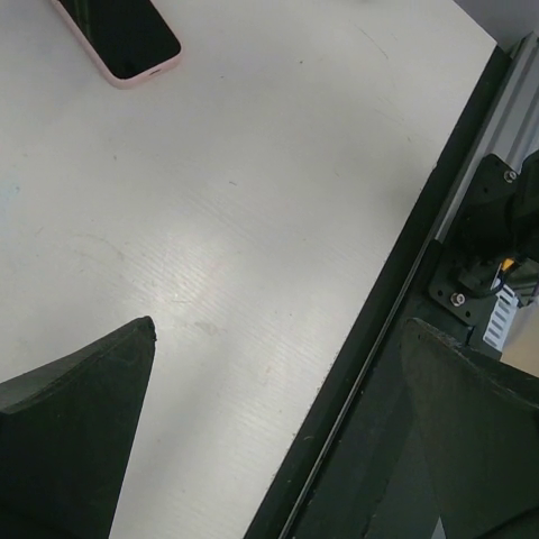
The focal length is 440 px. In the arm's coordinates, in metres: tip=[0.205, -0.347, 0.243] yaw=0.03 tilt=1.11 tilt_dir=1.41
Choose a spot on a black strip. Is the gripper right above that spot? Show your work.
Black strip: at (294, 472)
Where the gripper would land: (179, 346)
Error right in the picture ≈ 0.102 m
Error up in the picture ≈ -0.107 m
Picture right, in the arm's axes = (cos(yaw), sin(yaw)) = (cos(0.03), sin(0.03)) = (1.000, 0.030)
Picture up, in the arm's axes = (-sin(yaw), cos(yaw)) = (-0.030, 1.000)
Move = error right × picture right + error up × picture up = 0.102 × (1.000, 0.030) + (-0.107) × (-0.030, 1.000) = (0.105, -0.104) m
New position = tip + move = (0.205, -0.347) + (0.105, -0.104) = (0.310, -0.451) m
Length of the move = √(0.105² + (-0.104)²) = 0.148 m
Lined up (within 0.02 m)? 0.148 ≥ 0.02, so no
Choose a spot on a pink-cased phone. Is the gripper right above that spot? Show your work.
Pink-cased phone: at (122, 83)
Where the gripper would land: (179, 346)
Error right in the picture ≈ -0.058 m
Error up in the picture ≈ 0.221 m
Picture right, in the arm's axes = (cos(yaw), sin(yaw)) = (cos(0.03), sin(0.03)) = (1.000, 0.030)
Picture up, in the arm's axes = (-sin(yaw), cos(yaw)) = (-0.030, 1.000)
Move = error right × picture right + error up × picture up = -0.058 × (1.000, 0.030) + 0.221 × (-0.030, 1.000) = (-0.065, 0.219) m
New position = tip + move = (0.205, -0.347) + (-0.065, 0.219) = (0.140, -0.128) m
Length of the move = √((-0.065)² + 0.219²) = 0.228 m
Lined up (within 0.02 m)? 0.228 ≥ 0.02, so no
